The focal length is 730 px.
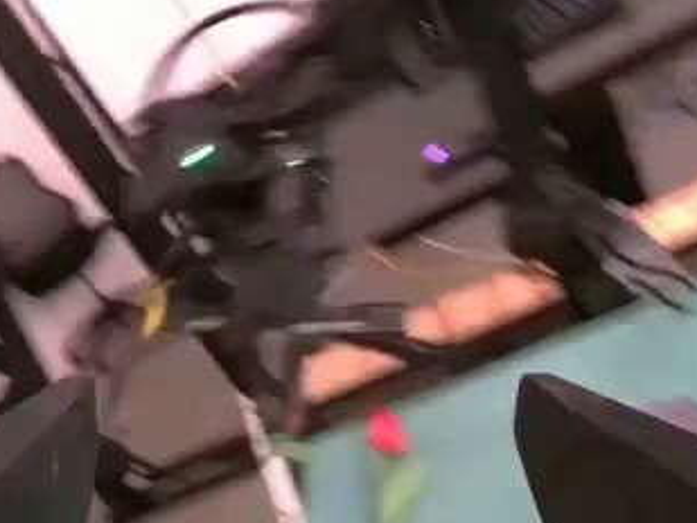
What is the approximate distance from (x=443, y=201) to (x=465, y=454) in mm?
461

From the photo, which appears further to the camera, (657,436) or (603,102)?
(603,102)

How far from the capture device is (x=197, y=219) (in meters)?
0.514

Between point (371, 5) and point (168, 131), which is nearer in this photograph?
point (168, 131)

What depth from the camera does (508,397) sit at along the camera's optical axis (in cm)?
76.8

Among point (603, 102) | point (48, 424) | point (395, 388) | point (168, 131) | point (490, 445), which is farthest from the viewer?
point (603, 102)

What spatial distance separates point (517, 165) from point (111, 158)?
385mm

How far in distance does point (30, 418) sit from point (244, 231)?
0.446 m

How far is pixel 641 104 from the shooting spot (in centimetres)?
302.8

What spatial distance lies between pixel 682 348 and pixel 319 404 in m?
0.408

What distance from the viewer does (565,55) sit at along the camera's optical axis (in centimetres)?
105.5

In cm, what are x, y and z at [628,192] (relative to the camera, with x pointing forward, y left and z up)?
(109.2, -38.8, 9.6)

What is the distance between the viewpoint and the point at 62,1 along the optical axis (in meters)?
2.968

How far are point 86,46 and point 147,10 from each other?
310 mm

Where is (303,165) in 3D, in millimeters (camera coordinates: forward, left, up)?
(531, 34, 69)

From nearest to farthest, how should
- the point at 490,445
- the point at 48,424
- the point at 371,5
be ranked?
the point at 48,424 → the point at 371,5 → the point at 490,445

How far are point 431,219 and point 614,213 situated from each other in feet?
1.055

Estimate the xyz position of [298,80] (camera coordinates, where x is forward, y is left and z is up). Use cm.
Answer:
(51.7, 3.6, 12.7)

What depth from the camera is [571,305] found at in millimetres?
805

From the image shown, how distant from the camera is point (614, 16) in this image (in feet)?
3.510

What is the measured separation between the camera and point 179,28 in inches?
120.88

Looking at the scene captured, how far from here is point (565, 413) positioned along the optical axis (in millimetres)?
96

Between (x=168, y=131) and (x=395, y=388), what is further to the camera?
(x=395, y=388)
